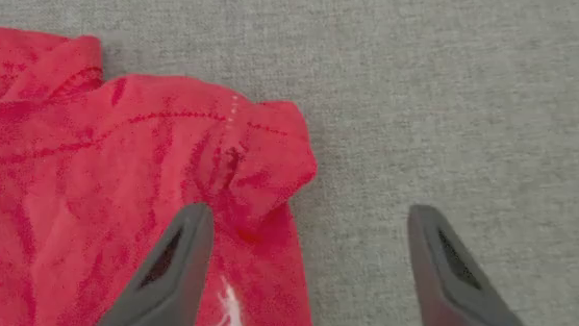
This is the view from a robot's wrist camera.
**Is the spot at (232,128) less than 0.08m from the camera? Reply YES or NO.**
NO

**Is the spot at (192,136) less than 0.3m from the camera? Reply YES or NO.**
YES

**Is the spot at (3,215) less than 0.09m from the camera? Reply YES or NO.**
NO

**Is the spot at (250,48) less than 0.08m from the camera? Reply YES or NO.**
NO

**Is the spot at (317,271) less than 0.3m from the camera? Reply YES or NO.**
YES

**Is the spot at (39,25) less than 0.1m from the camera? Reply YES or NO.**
NO

